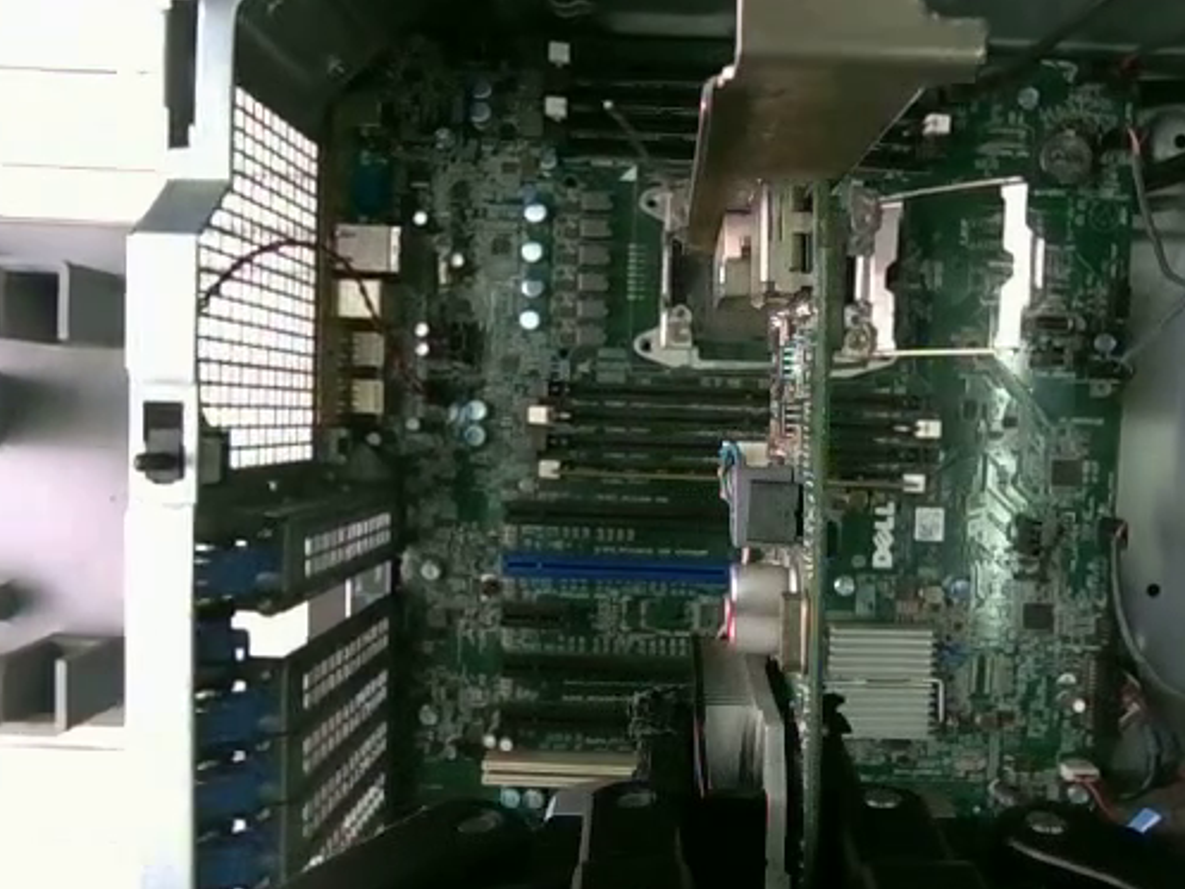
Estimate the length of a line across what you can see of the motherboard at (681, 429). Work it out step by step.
True size ≈ 30.4 cm
Edges: (342, 422), (1116, 438)
Apparent size = √((1116 − 342)² + (438 − 422)²) = 774 px
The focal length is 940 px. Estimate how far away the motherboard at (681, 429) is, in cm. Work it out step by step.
Distance = focal length × true size / apparent size = 940 × 30.4 / 774 = 36.9 cm
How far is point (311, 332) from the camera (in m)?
0.331
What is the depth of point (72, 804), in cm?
39.9
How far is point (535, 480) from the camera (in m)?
0.373
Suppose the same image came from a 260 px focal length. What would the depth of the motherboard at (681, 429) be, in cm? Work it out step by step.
Distance = focal length × true size / apparent size = 260 × 30.4 / 774 = 10.2 cm
